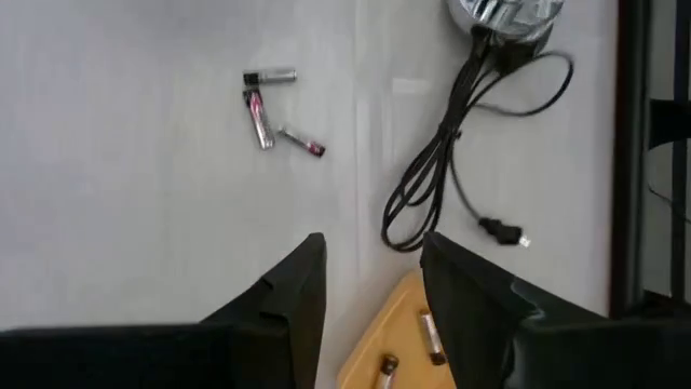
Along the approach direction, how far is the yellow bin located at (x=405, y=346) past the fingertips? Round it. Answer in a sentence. The forward distance from the fingertips along the gripper's pointing direction to the yellow bin located at (x=405, y=346) is 0.15 meters.
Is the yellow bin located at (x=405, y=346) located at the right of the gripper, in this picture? Yes
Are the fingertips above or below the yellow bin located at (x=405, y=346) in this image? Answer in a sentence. The fingertips appear above the yellow bin located at (x=405, y=346) in the image.
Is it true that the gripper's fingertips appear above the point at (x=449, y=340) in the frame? Yes.
